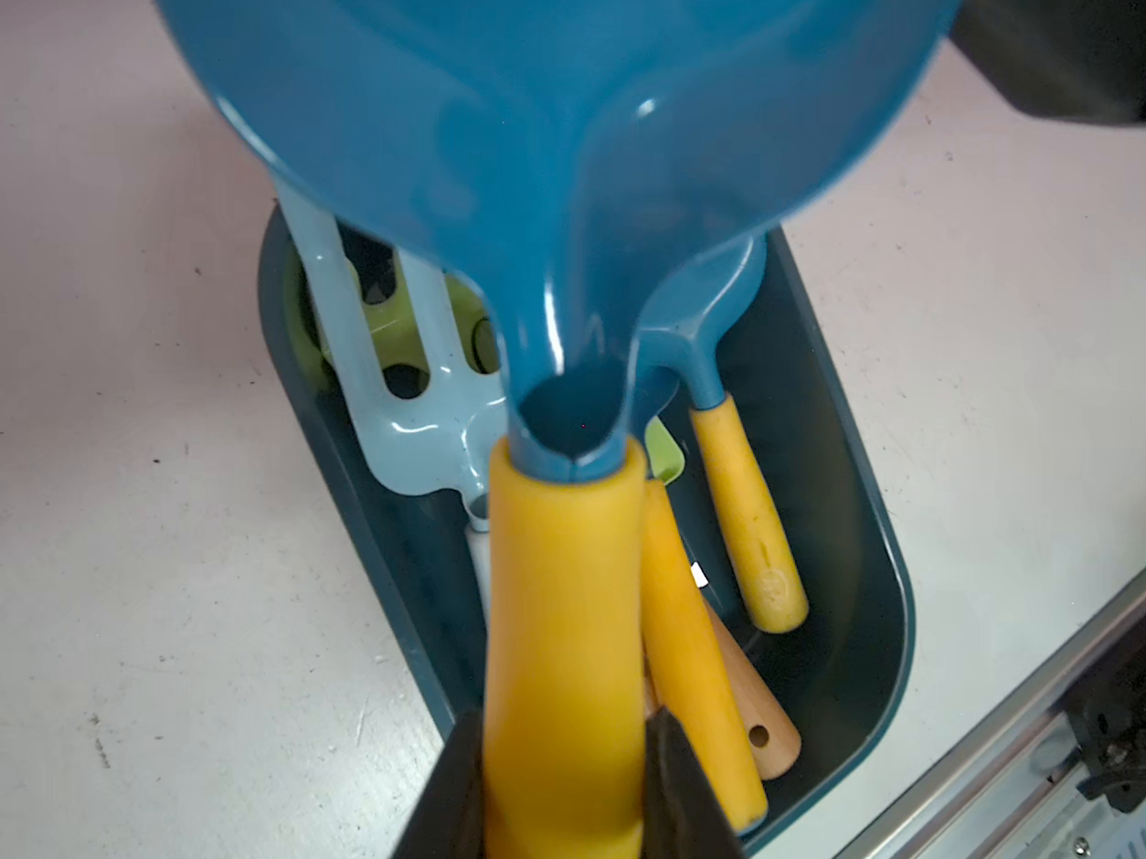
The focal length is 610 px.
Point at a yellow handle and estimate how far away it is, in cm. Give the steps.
Position in the image: (771, 590)
Edge pixels: (711, 408), (785, 631)
Size in pixels = √((785 − 711)² + (631 − 408)²) = 235 px
Physical size ≈ 9.6 cm
Distance from the camera = focal length × physical size / size in pixels = 610 × 9.6 / 235 = 24.9 cm
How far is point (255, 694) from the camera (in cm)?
21.5
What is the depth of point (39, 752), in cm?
19.7
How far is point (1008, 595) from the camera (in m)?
0.320
